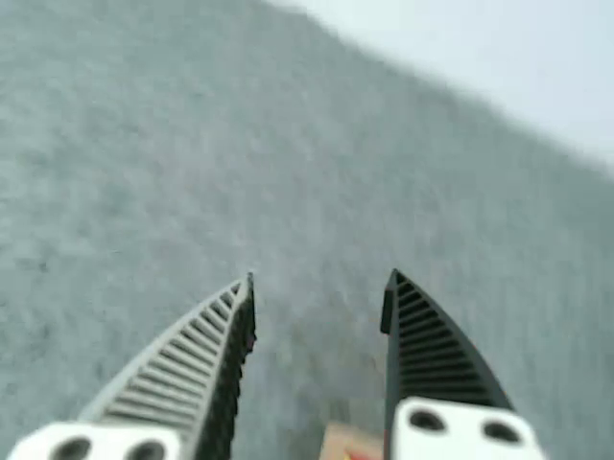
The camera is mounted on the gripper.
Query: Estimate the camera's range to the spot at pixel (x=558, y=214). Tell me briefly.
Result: Close to 318 millimetres.
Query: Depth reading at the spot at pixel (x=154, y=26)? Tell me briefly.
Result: Somewhere near 353 millimetres.
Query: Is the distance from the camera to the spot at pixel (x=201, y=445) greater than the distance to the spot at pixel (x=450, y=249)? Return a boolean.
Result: False
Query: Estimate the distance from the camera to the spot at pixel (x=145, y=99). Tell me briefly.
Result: The depth is 285 millimetres.
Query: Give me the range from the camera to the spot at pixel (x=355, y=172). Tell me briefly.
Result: It's 302 millimetres away.
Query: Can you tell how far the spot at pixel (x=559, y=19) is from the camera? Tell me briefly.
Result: It's roughly 369 millimetres from the lens.
